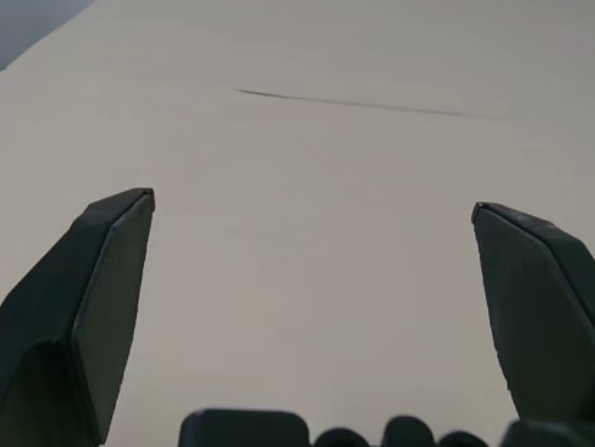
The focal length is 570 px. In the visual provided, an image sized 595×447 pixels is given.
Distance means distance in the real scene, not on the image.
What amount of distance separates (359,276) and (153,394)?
4.10 inches

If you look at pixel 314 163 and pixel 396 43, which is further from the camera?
pixel 396 43

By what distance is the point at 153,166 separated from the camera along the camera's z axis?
32.7 cm

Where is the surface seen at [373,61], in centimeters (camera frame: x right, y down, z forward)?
(6.6, -14.0, 48.7)

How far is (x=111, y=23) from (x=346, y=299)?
17.18 inches

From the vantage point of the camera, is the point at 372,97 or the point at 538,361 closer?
the point at 538,361

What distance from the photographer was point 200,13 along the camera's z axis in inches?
23.10

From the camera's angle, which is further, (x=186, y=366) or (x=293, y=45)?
(x=293, y=45)

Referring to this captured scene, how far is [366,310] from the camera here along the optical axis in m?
0.241

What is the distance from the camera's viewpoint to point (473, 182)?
32.9cm

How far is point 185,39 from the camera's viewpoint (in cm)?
51.8

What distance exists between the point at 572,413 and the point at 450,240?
20.2cm

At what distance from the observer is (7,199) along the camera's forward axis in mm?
292

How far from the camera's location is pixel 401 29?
1.838ft

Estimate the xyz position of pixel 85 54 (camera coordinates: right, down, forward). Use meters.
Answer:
(-0.183, -0.147, 0.478)

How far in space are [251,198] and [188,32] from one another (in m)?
0.295

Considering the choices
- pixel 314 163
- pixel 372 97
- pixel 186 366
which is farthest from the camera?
pixel 372 97

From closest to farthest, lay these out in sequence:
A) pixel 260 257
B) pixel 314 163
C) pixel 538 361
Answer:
pixel 538 361
pixel 260 257
pixel 314 163

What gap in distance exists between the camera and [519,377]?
10.2 centimetres

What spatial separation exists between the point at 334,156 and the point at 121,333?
25.8cm

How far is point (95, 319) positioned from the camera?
8.7 cm

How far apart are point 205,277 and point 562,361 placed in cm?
18.2

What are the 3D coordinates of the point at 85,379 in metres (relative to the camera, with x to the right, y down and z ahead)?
(-0.031, 0.023, 0.082)
